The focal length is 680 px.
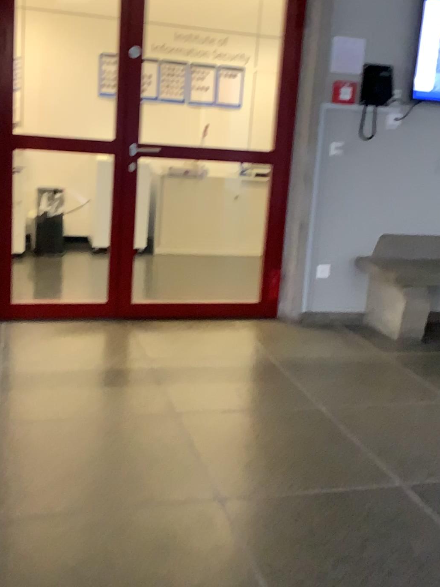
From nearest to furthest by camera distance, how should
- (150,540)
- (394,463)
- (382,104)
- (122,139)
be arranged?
(150,540) → (394,463) → (122,139) → (382,104)

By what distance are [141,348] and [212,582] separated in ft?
6.26

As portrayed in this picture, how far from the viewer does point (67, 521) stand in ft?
6.90

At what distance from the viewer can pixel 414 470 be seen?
2.60 meters

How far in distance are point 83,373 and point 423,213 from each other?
2.57 metres

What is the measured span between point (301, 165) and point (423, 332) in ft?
4.23

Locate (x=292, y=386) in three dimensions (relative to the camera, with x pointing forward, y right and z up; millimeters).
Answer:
(3321, 349, -449)

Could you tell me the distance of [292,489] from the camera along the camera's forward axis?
2.40 metres

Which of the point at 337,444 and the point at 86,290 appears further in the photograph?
the point at 86,290

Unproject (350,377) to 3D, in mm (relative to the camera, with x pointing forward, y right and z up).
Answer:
(3518, 666, -427)

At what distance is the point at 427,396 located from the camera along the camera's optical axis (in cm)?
333

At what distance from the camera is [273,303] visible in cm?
446

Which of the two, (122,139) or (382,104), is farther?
(382,104)

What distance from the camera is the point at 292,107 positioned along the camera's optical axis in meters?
4.16

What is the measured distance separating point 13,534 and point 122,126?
2574 mm

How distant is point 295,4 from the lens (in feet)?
13.2

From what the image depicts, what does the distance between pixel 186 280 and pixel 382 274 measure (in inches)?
52.0

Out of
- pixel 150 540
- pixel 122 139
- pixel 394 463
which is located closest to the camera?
pixel 150 540

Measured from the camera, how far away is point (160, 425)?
2810mm

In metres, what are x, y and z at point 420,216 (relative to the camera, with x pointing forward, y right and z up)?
(4.57, 1.36, 0.52)

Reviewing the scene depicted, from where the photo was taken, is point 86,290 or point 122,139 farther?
point 86,290

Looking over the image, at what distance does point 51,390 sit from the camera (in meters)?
3.07

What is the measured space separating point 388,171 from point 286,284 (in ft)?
3.28
